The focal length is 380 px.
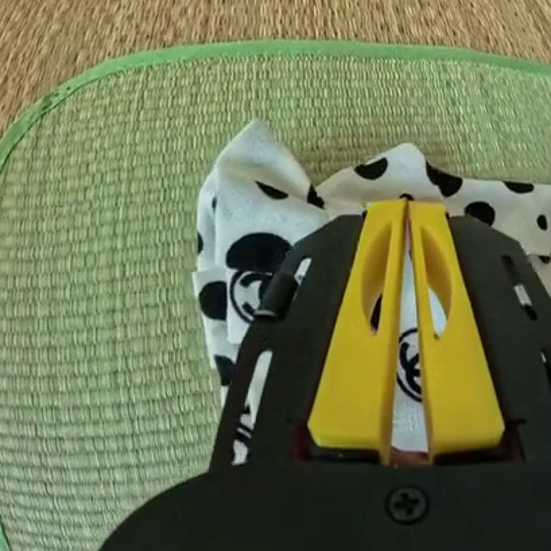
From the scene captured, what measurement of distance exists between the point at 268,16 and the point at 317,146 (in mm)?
134

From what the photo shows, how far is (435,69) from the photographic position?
26.3cm

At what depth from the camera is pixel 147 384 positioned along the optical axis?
21.5cm

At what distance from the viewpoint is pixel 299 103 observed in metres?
0.254

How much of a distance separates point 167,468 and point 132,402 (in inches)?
1.60

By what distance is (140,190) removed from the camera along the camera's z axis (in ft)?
0.785

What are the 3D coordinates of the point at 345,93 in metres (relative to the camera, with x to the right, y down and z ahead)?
(0.046, -0.135, 0.257)

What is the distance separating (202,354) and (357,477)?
171 mm

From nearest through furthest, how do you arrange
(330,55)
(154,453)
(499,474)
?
1. (499,474)
2. (154,453)
3. (330,55)

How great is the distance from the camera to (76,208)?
238 mm

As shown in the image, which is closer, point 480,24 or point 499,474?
point 499,474

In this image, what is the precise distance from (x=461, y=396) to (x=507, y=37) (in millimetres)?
391

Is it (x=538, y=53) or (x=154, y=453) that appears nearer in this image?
(x=154, y=453)

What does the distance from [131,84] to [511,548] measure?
12.37 inches

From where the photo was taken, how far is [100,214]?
23.8 cm

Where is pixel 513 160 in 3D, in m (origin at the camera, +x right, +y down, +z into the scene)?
(0.185, -0.090, 0.246)

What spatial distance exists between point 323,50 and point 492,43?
0.177 metres

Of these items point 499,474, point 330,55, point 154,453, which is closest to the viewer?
point 499,474

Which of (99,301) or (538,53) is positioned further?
(538,53)

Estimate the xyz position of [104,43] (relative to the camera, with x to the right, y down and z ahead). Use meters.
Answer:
(-0.156, -0.176, 0.270)

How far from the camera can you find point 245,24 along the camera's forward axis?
0.891 feet

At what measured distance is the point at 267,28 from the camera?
271mm

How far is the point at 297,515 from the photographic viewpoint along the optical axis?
54mm
